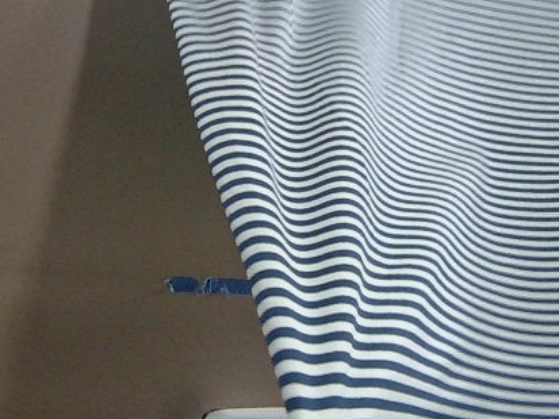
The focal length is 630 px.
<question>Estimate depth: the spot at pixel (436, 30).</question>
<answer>around 0.365 m</answer>
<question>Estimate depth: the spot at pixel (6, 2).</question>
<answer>around 0.356 m</answer>
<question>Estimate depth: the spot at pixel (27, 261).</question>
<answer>around 0.370 m</answer>
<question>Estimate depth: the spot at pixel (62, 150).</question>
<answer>around 0.370 m</answer>
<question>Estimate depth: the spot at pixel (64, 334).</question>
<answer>around 0.379 m</answer>
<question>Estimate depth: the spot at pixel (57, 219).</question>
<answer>around 0.372 m</answer>
